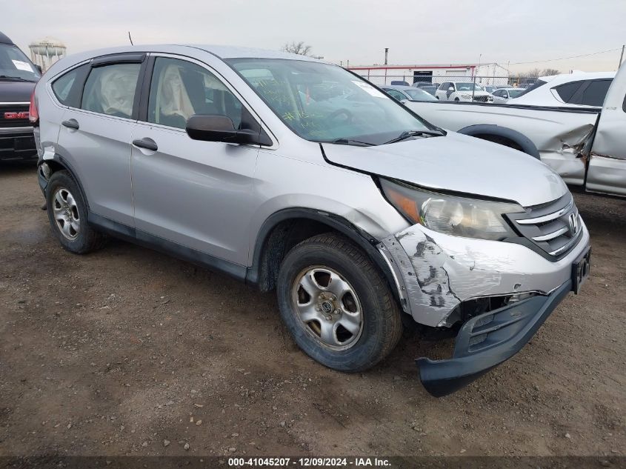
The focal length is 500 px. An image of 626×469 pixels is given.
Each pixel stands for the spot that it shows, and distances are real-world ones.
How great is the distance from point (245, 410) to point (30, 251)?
3.22 meters

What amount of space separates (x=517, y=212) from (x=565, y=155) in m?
3.40

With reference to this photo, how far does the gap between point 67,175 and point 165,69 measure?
1.46 metres

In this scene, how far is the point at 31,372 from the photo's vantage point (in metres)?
2.87

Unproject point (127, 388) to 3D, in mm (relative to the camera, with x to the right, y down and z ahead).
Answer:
(-1008, 835, 2734)

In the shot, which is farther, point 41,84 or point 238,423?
point 41,84

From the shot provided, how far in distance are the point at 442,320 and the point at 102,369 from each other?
1.94 meters

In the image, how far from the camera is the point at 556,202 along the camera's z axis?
8.86 feet

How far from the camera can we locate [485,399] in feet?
8.79

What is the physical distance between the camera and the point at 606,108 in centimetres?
511

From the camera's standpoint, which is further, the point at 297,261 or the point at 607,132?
the point at 607,132

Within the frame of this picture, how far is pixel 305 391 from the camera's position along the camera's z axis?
273 centimetres

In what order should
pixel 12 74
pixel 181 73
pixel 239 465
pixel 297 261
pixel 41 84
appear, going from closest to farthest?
1. pixel 239 465
2. pixel 297 261
3. pixel 181 73
4. pixel 41 84
5. pixel 12 74

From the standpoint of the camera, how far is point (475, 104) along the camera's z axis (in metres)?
6.03

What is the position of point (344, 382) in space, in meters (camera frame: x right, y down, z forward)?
(0.17, 0.82, 2.80)

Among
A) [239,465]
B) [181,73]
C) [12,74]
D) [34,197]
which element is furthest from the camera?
[12,74]

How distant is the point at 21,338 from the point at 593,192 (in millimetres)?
5257

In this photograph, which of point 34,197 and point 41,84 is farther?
point 34,197

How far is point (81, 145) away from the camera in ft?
13.1

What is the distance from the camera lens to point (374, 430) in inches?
96.4

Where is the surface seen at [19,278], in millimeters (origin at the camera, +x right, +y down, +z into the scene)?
(-2406, 358, 4137)

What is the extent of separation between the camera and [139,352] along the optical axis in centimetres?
309

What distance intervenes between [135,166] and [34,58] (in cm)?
2466
